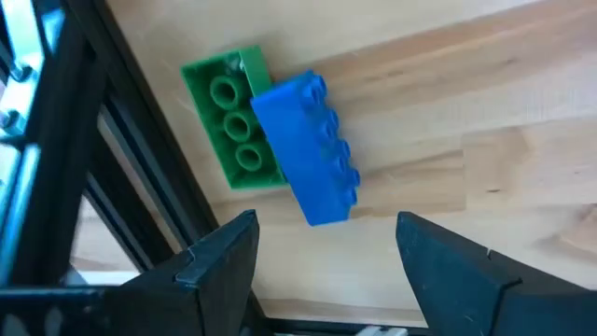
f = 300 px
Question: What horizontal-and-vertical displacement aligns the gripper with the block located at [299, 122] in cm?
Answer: left: 1.1 centimetres / up: 3.3 centimetres

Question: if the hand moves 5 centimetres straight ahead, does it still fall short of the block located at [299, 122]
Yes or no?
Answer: no

